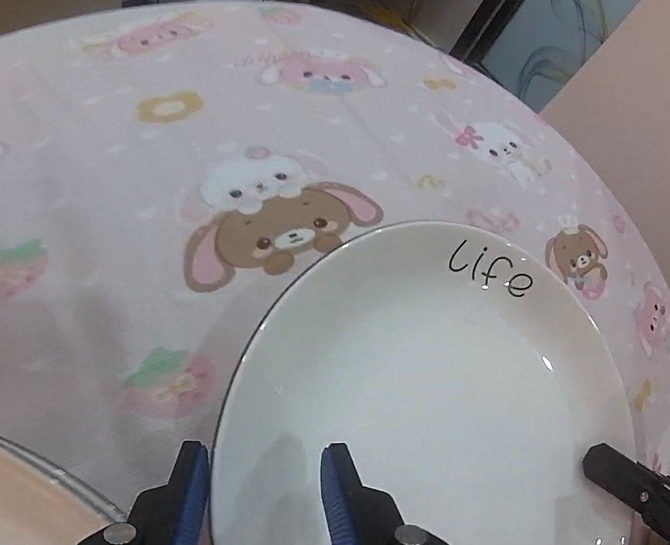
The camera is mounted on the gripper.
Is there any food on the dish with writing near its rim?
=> No, it looks empty.
distance camera the white plate at 422,402
Answer in mm. Leave out the unit.
=> 160
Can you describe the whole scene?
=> A white plate with the word "life" on it sits on a table covered with a pink cartoon-print cloth. Part of another dish with a peach-coloured inside shows at the lower left. Dark gripper parts reach in from the bottom and right edges.
Say how far the spot at 423,75 is from the white plate at 422,402. Answer in mm. Leave out the unit.
=> 241
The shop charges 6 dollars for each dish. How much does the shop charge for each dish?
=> The shop charges 6 dollars for each dish.
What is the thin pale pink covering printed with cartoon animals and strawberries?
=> It is a tablecloth.
